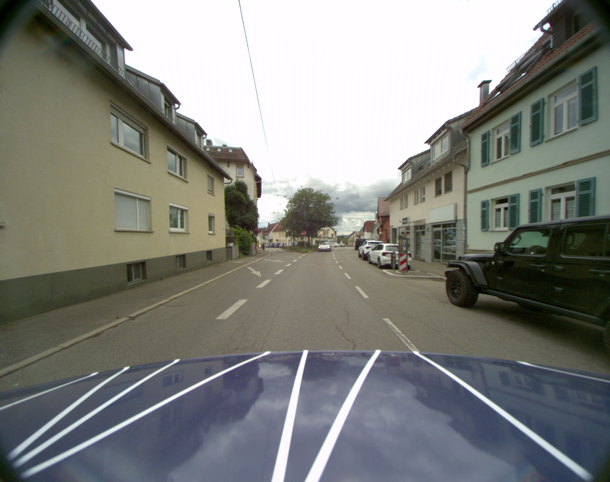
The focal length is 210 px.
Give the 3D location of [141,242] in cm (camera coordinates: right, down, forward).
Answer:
(-636, -2, 829)

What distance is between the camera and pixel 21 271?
4681mm

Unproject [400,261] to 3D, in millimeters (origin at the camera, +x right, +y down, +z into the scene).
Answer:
(4115, 796, 9356)

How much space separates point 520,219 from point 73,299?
14739 millimetres

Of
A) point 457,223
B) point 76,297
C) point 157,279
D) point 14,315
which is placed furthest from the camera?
point 457,223

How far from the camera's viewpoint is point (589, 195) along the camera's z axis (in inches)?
239

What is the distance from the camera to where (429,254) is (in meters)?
15.2

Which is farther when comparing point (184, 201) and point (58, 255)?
point (184, 201)

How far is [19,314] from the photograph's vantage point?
15.1 feet

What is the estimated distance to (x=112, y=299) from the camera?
6.82 m

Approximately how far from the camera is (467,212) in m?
10.9

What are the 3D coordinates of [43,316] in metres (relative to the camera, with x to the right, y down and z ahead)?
(-6.21, 1.73, 5.06)

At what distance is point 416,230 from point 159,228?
17.5m

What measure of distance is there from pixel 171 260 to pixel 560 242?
1243 cm

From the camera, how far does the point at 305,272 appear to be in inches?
446

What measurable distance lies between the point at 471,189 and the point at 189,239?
14955 mm

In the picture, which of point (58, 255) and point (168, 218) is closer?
point (58, 255)

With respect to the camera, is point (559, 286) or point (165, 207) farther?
point (165, 207)

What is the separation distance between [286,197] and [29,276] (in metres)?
34.9

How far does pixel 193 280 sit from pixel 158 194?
4.13 meters

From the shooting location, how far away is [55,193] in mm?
5357

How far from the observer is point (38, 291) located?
497 centimetres

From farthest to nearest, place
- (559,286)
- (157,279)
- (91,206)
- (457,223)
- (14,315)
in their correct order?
(457,223) > (157,279) > (91,206) > (14,315) > (559,286)
